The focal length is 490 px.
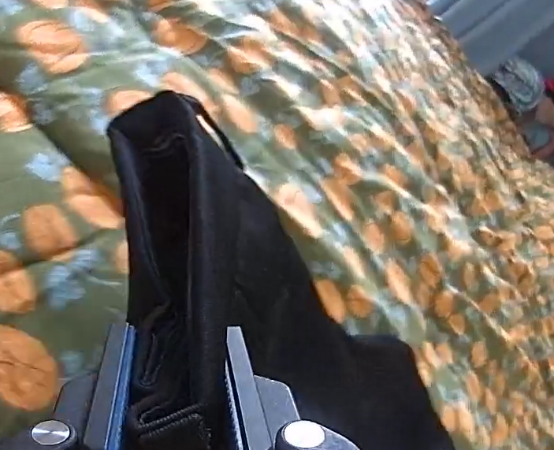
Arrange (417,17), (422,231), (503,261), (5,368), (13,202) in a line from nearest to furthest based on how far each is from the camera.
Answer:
(5,368), (13,202), (422,231), (503,261), (417,17)

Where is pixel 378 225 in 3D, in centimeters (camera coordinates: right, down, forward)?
(10.5, 0.0, 49.5)

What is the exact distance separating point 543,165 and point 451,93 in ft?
2.633

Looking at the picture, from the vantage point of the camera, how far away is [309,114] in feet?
1.578

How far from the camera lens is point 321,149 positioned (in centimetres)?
47.3

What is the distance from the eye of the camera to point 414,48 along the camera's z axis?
3.522 feet

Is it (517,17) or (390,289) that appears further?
(517,17)

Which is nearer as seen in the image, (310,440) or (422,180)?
(310,440)

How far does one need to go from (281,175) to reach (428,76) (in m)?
0.764

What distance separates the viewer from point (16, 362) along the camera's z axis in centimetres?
17.3

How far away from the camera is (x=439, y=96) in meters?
1.045

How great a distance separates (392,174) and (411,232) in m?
0.076

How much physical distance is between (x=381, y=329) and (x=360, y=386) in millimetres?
102

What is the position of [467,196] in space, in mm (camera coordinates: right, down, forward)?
(362, -51, 867)

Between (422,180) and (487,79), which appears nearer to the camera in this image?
(422,180)

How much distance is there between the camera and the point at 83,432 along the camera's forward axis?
73mm

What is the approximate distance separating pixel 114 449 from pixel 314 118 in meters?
0.446

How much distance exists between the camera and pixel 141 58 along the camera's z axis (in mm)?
342

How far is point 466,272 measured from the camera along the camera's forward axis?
0.624 meters

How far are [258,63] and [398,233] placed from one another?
0.230 metres

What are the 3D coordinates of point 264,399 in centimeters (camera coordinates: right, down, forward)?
(-0.2, 3.5, 9.2)

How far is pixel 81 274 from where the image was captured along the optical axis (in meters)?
0.221

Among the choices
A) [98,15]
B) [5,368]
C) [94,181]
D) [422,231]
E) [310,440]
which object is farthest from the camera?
[422,231]
